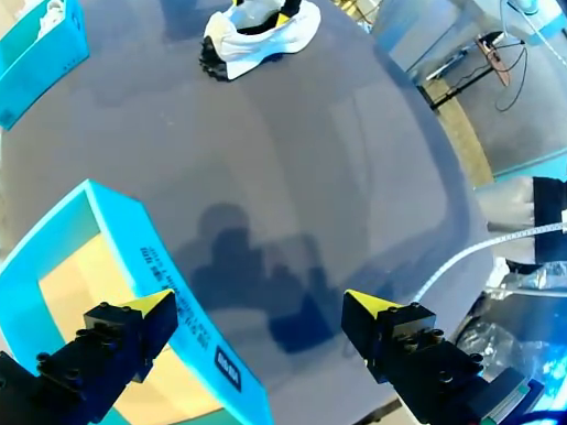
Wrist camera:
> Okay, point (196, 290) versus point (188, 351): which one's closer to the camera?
Point (188, 351).
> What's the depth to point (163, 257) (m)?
Approximately 0.278 m.
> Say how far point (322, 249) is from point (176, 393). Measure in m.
Approximately 0.348 m.
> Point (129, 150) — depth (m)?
Approximately 0.307 m.
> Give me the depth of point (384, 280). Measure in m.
Approximately 0.372 m.
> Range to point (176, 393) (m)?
Approximately 0.270 m.
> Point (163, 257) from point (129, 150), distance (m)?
Approximately 0.186 m.
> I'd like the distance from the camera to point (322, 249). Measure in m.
Approximately 0.353 m.
